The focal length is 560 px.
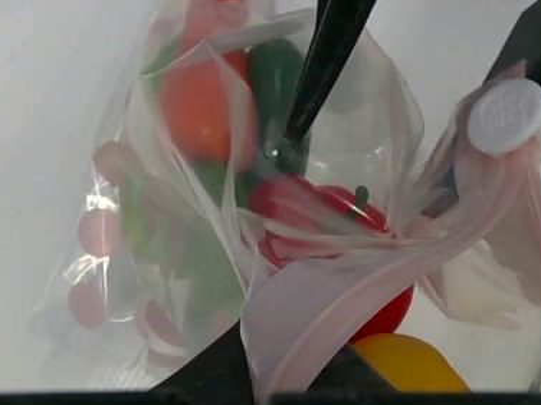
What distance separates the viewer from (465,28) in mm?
472

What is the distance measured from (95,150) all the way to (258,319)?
0.339 m

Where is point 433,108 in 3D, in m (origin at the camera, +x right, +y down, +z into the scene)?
(0.132, -0.076, 0.450)

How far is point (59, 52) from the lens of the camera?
438mm

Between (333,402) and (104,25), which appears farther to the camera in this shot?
(104,25)

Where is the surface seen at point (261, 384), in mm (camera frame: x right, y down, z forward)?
(-1, 26, 79)

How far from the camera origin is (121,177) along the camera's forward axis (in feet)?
1.336

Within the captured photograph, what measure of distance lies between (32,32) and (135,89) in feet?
0.303

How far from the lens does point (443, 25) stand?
0.471 metres

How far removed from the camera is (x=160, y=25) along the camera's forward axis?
0.445m

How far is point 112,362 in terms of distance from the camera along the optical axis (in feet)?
1.263

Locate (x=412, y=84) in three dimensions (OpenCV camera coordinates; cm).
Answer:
(11.6, -9.6, 45.4)

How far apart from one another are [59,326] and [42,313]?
15 millimetres

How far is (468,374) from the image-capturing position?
40.1 centimetres

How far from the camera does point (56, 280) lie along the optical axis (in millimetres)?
396

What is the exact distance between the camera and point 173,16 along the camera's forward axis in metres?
0.448

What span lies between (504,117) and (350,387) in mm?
61

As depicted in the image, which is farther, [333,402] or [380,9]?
[380,9]

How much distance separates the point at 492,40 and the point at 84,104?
0.336 m

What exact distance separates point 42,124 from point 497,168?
0.383 metres
